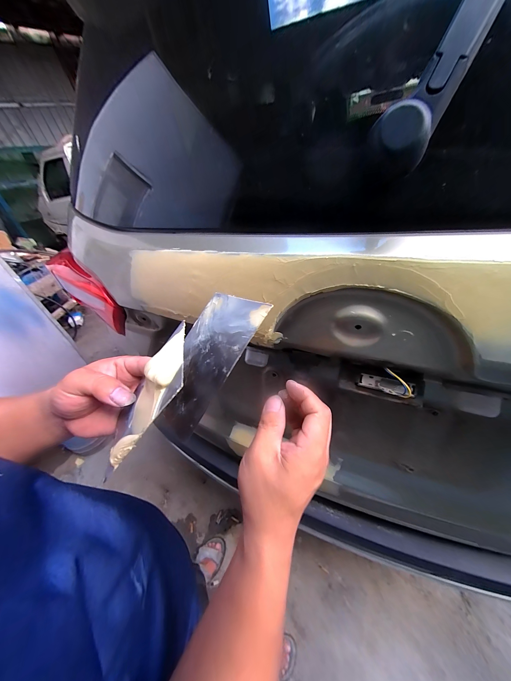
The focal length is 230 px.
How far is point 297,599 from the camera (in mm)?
895

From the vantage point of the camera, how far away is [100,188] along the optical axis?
3.049 feet

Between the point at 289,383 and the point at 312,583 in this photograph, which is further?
the point at 312,583

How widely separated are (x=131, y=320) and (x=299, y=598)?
122.0 centimetres

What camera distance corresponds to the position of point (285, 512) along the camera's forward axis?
17.7 centimetres

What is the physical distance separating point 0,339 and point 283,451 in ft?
5.102

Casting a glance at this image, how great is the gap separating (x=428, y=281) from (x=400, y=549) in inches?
22.35

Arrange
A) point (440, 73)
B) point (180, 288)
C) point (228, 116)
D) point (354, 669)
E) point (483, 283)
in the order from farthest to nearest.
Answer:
point (354, 669) > point (228, 116) > point (180, 288) > point (483, 283) > point (440, 73)

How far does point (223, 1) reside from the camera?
16.00 inches

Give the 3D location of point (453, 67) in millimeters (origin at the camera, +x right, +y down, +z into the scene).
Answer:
(126, -174, 145)

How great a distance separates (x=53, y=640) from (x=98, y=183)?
1.241 metres

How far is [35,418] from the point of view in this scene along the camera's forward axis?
24.8 cm

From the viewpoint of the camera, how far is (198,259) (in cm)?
28.6

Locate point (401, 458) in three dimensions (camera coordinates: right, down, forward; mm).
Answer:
(228, 185, 356)

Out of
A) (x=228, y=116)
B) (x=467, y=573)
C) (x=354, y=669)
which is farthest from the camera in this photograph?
(x=354, y=669)

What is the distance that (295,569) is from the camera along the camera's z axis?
3.150ft

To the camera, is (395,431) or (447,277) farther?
(395,431)

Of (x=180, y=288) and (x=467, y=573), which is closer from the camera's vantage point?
(x=180, y=288)

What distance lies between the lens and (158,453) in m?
1.344

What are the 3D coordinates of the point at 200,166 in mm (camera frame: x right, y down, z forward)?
(-215, -688, 899)

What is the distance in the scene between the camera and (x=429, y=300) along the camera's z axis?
0.200 meters

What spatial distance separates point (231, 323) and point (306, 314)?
97 millimetres

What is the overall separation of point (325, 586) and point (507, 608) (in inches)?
25.18
